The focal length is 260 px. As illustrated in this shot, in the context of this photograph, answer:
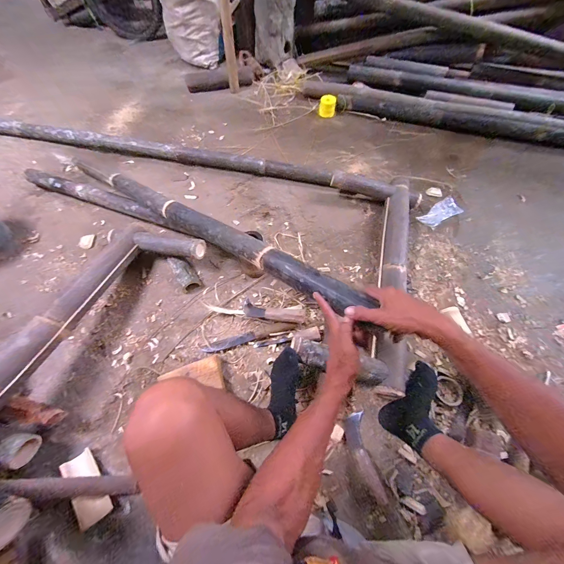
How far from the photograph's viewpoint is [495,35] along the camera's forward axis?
1095 mm

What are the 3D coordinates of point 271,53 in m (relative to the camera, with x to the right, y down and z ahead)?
(-0.062, -1.374, 1.536)

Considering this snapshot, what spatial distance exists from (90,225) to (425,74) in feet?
6.034

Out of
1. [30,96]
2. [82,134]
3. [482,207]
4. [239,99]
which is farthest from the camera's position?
[30,96]

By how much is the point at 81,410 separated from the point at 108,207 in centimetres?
75.9

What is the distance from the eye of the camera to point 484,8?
1.082 metres

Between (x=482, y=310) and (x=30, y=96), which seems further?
(x=30, y=96)

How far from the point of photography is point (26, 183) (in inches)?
46.16

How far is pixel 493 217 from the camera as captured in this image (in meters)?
1.087

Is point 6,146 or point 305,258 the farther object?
point 6,146

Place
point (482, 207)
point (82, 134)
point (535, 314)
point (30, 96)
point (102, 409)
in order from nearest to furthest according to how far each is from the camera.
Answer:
point (102, 409) → point (535, 314) → point (482, 207) → point (82, 134) → point (30, 96)

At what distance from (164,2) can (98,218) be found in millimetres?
1303

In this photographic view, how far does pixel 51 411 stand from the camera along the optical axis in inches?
26.24

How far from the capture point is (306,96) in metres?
1.479

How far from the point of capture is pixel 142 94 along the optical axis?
1.545 meters

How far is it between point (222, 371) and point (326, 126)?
123.1cm

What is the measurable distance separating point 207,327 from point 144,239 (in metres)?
0.367

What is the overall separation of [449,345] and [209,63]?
6.961 ft

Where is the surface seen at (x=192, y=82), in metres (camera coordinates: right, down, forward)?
(-0.551, -1.220, 1.565)

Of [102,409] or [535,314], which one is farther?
[535,314]

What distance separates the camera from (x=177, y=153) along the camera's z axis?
119.8cm

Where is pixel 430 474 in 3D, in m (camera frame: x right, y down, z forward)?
(0.366, 0.473, 0.629)

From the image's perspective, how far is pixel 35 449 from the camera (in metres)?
0.621
